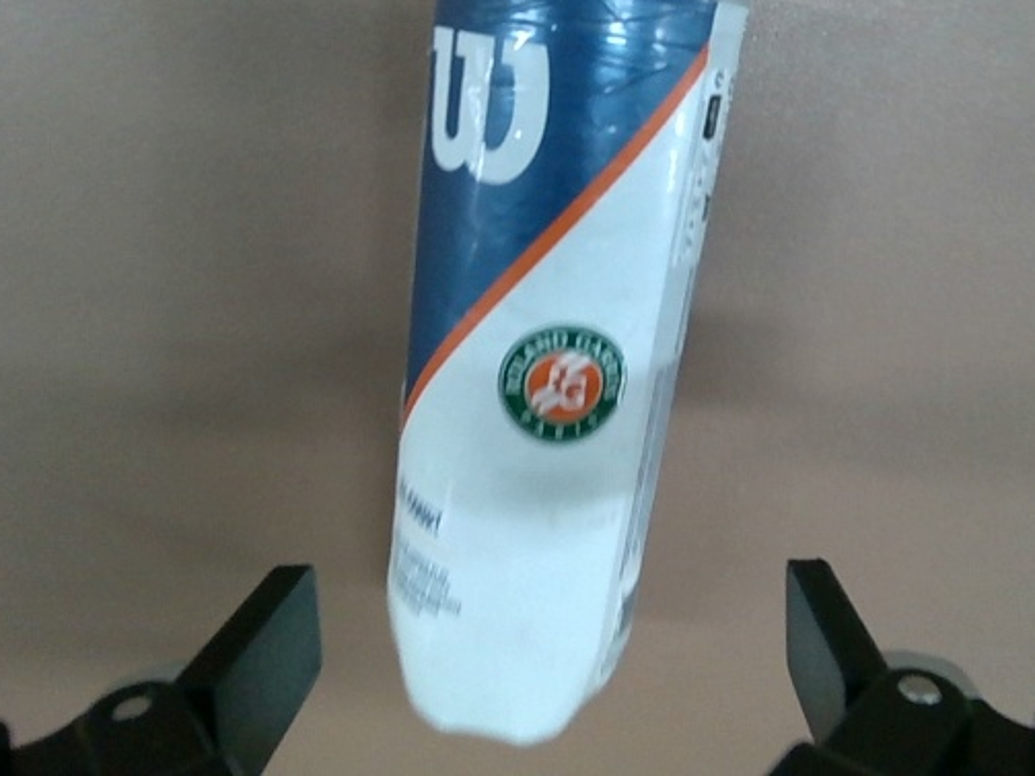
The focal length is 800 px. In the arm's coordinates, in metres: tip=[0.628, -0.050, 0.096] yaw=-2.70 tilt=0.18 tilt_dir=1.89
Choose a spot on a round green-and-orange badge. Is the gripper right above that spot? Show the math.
Round green-and-orange badge: at (562, 383)
Going straight down, the gripper lands at: (562, 492)
Gap right in the picture ≈ 0.001 m
Gap up in the picture ≈ 0.030 m
Picture right, in the arm's axes = (cos(yaw), sin(yaw)) = (cos(-2.70), sin(-2.70)) = (-0.904, -0.427)
Picture up, in the arm's axes = (-sin(yaw), cos(yaw)) = (0.427, -0.904)
Move = gap right × picture right + gap up × picture up = 0.001 × (-0.904, -0.427) + 0.030 × (0.427, -0.904) = (0.012, -0.028) m
New position = tip + move = (0.628, -0.050) + (0.012, -0.028) = (0.640, -0.078) m
Distance to move = √(0.012² + (-0.028)²) = 0.030 m
Lined up (within 0.02 m)? 0.030 ≥ 0.02, so no
